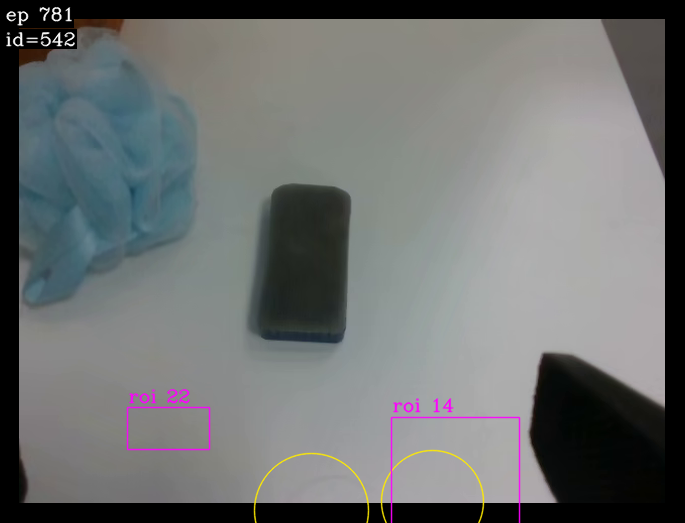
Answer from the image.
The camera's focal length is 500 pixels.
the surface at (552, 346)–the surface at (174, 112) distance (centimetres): 33
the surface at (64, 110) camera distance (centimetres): 32
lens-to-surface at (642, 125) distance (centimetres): 52
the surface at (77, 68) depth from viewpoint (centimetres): 33
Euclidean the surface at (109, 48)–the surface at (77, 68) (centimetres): 3
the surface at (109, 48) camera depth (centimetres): 35
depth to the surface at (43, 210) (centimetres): 33
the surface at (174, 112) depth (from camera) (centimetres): 36
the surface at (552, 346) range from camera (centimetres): 37
